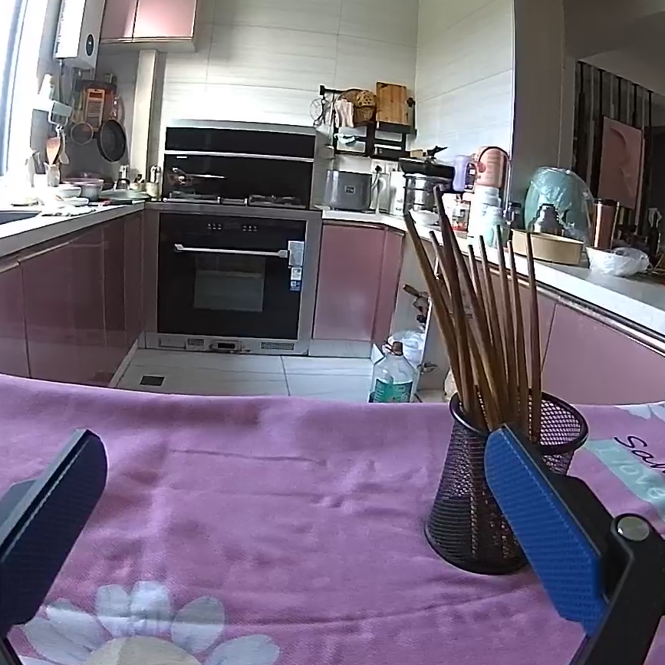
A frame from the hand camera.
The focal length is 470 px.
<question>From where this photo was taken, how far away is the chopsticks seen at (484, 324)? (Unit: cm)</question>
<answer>29.3 centimetres</answer>
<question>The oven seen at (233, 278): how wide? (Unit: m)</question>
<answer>0.829 metres</answer>
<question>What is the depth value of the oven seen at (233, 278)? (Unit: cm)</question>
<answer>239.4 centimetres</answer>
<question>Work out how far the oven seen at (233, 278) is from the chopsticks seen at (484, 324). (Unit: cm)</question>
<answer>214.8 centimetres</answer>
